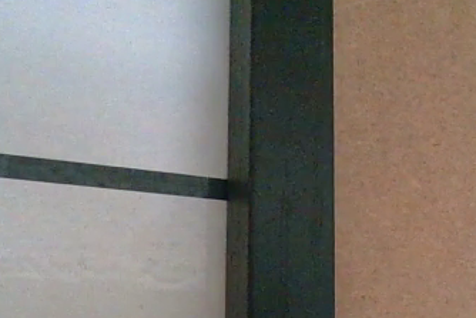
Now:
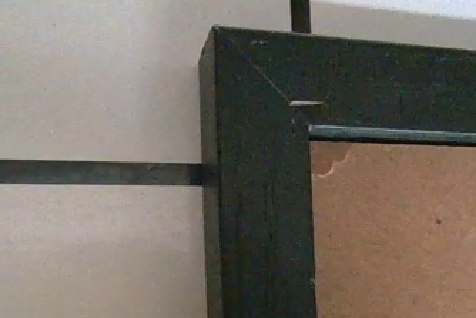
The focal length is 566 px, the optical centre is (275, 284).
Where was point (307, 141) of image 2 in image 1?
moved
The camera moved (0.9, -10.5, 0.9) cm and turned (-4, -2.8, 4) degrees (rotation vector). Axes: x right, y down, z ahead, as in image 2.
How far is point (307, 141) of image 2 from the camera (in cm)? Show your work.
Same point in image 1: it moved, so can't triangulate
Estimated depth ≈ 8.8 cm
